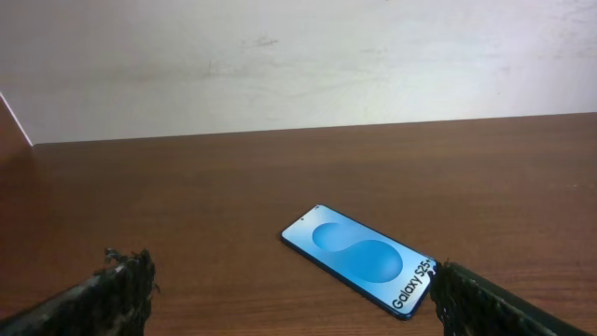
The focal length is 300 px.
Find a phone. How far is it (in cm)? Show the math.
Pixel: (369, 261)
Edges: (290, 225), (426, 293)
Apparent span = √((426 - 290)² + (293 - 225)²) = 152 px
True span ≈ 15.8 cm
Depth = focal length × true span / apparent span = 300 × 15.8 / 152 = 31.2 cm
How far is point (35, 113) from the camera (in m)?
0.598
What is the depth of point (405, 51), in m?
0.551
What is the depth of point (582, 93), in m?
0.596
